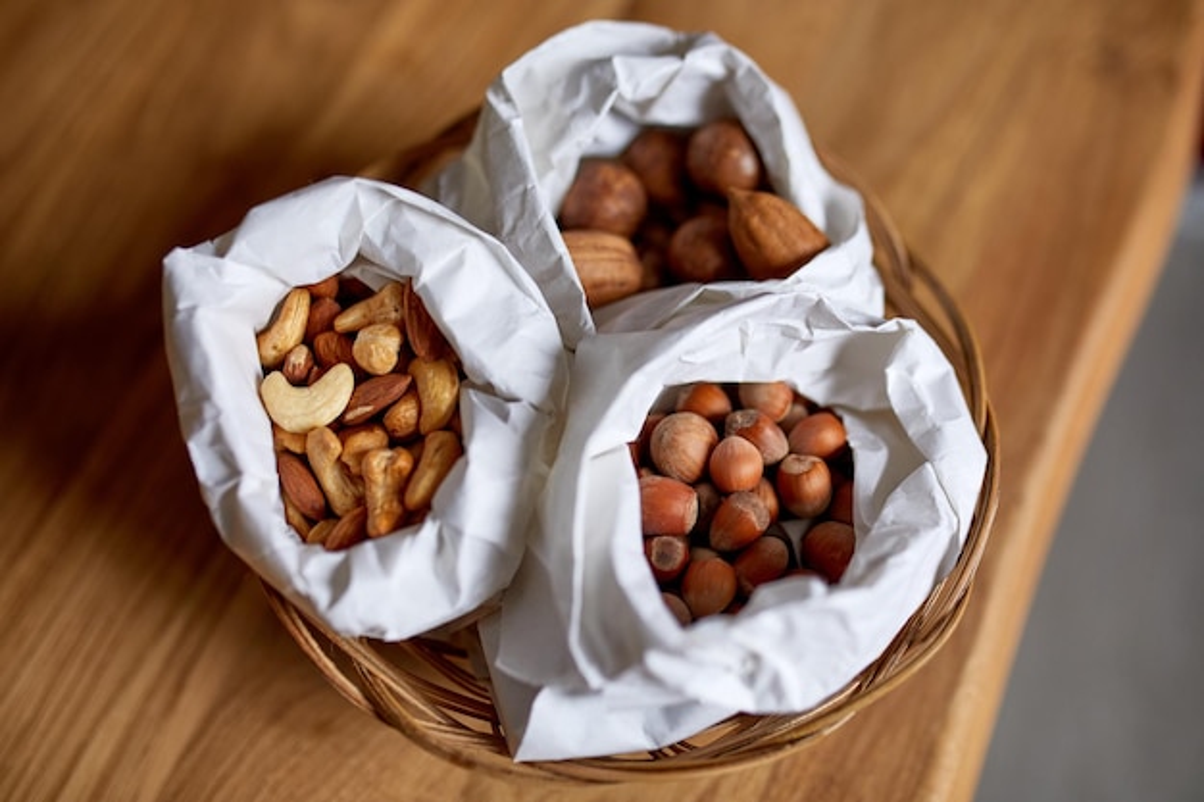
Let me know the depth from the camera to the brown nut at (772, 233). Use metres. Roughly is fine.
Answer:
0.51
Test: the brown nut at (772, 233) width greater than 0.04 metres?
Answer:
No.
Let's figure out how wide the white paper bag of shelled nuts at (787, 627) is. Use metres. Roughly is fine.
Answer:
0.12
